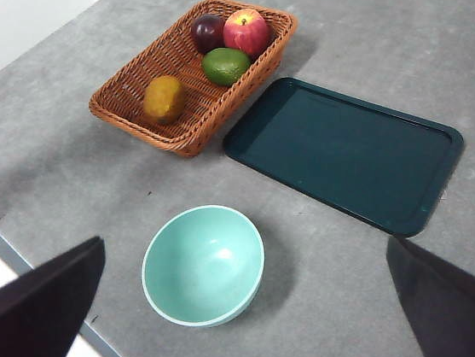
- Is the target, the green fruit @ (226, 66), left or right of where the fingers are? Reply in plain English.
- In this image, the green fruit @ (226, 66) sits on the gripper's left.
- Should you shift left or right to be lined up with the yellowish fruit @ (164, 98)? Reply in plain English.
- In this image, the yellowish fruit @ (164, 98) sits on the gripper's left.
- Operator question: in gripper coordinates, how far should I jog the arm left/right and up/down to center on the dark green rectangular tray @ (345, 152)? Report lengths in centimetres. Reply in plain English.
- The sideways and vertical offset from the gripper's axis to the dark green rectangular tray @ (345, 152) is 12.4 centimetres right and 9.8 centimetres down.
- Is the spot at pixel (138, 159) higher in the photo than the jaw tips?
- Yes.
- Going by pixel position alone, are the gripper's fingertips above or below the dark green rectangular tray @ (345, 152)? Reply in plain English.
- The gripper's fingertips appear below the dark green rectangular tray @ (345, 152) in the image.
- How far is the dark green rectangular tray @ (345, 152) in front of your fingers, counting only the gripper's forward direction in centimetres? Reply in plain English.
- Projected onto the approach axis, the distance from the fingertips to the dark green rectangular tray @ (345, 152) comes to 34.2 centimetres.
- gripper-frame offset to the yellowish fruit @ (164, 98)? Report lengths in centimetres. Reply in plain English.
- In the gripper's own frame, the offset from the fingertips to the yellowish fruit @ (164, 98) is 11.2 centimetres left, 4.6 centimetres down and 41.5 centimetres forward.
